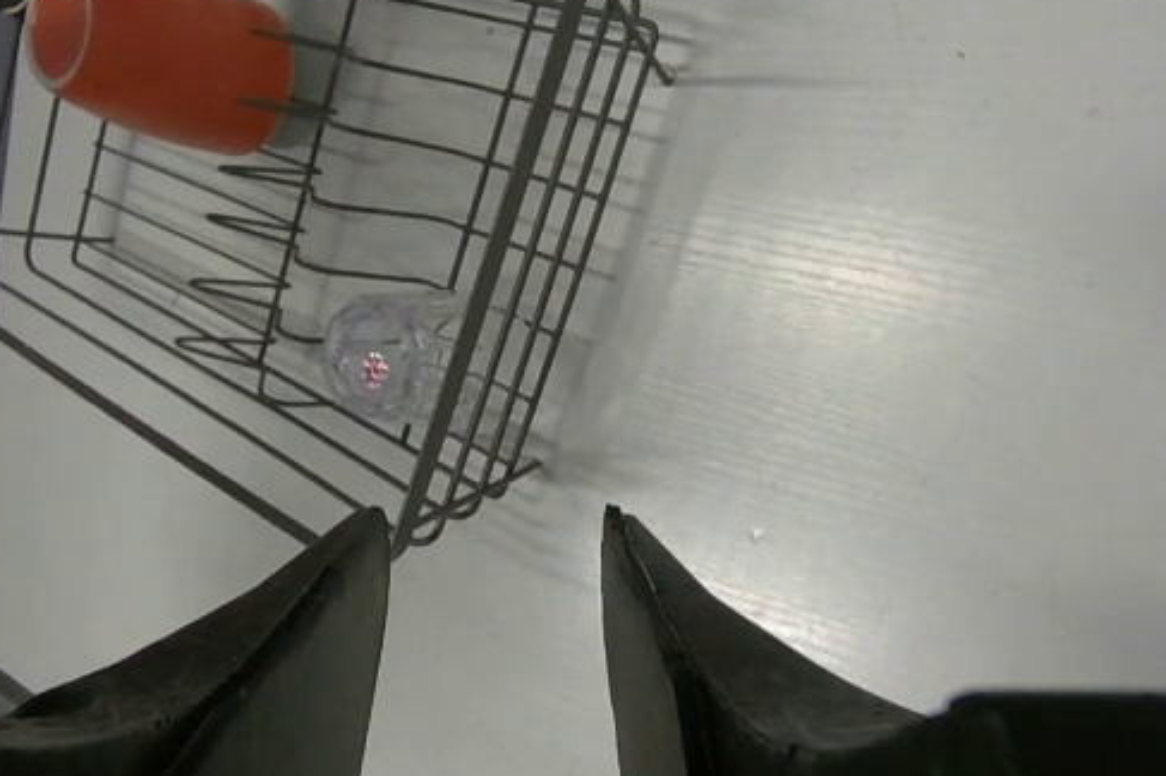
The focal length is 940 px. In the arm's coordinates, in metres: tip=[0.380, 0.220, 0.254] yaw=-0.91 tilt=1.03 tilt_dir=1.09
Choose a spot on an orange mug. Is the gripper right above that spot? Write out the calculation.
Orange mug: pixel (166, 53)
Spot straight below the gripper: (893, 476)
Error right in the picture ~ -0.292 m
Error up in the picture ~ 0.191 m
Picture right, in the arm's axes = (cos(yaw), sin(yaw)) = (cos(-0.91), sin(-0.91)) = (0.614, -0.790)
Picture up, in the arm's axes = (-sin(yaw), cos(yaw)) = (0.790, 0.614)
Move = error right * picture right + error up * picture up = -0.292 * (0.614, -0.790) + 0.191 * (0.790, 0.614) = (-0.028, 0.348) m
Goal = tip + move = (0.380, 0.220) + (-0.028, 0.348) = (0.352, 0.568) m
Length of the move = sqrt((-0.028)**2 + 0.348**2) = 0.349 m
Lined up (within 0.02 m)? 0.349 >= 0.02, so no
